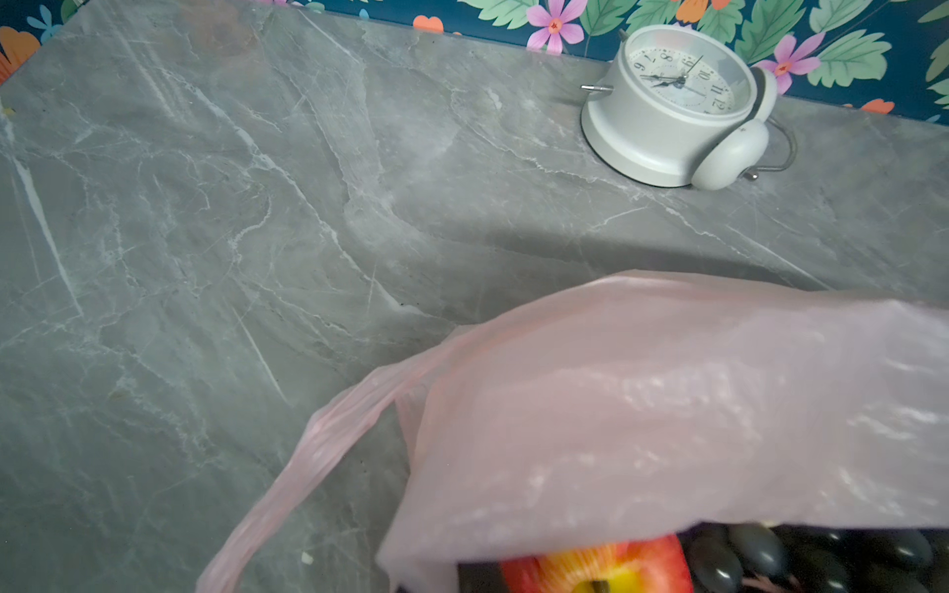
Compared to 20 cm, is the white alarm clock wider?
no
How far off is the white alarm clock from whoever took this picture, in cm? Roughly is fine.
roughly 23 cm
